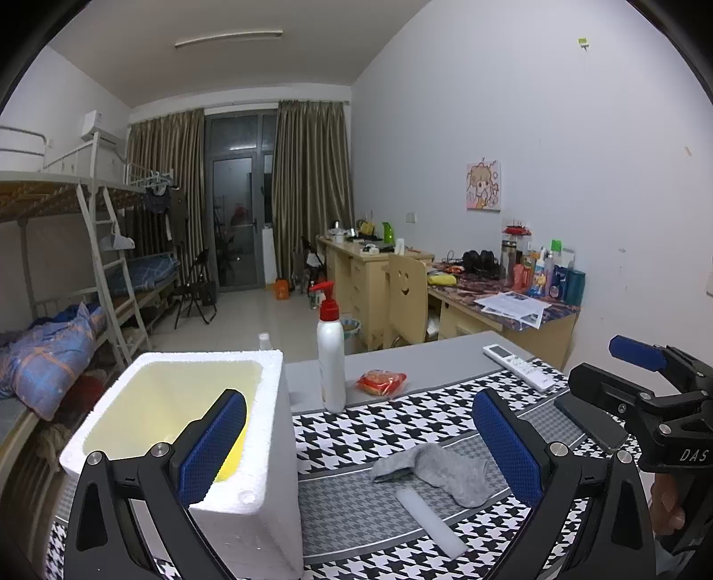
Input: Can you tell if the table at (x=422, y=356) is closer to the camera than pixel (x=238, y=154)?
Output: yes
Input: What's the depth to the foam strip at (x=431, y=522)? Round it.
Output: 22cm
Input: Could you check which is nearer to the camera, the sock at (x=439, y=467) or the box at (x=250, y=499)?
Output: the box
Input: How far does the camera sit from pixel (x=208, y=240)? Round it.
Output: 330cm
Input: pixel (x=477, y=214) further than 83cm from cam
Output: yes
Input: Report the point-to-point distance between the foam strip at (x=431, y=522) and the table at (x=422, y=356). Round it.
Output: 38cm
